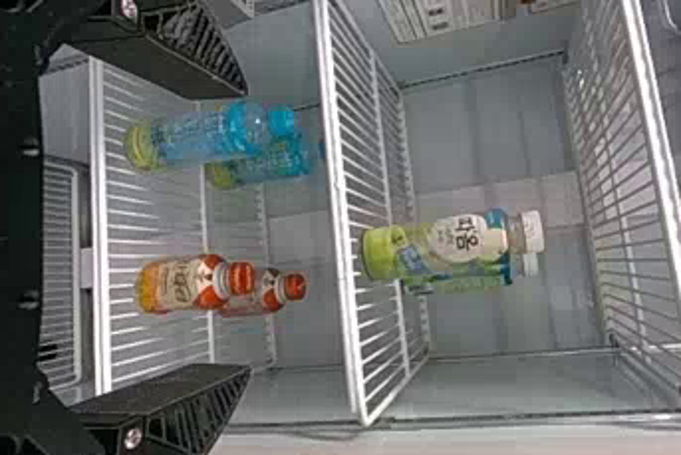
Operator: In the real world, how wide is the bottle at pixel (181,283), in centimetres?
Robot: 5.9 cm
Operator: Can u tell how long the bottle at pixel (181,283) is
Give it in centimetres.
Robot: 14.2 cm
Operator: distance camera the bottle at pixel (181,283)
Give it in centimetres.
Robot: 48.3 cm
